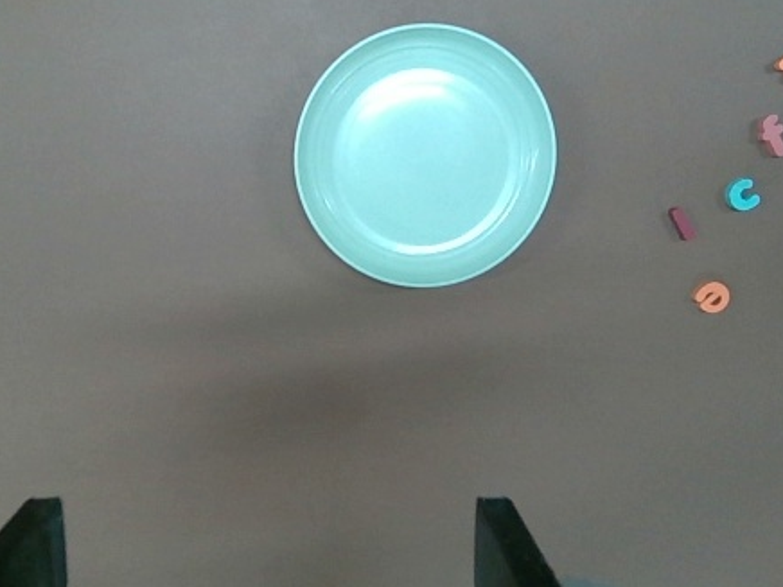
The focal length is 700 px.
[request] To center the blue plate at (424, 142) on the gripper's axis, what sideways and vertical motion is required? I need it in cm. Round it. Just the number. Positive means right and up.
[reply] (9, 11)
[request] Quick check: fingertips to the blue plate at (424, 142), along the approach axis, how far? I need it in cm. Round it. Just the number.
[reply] 39
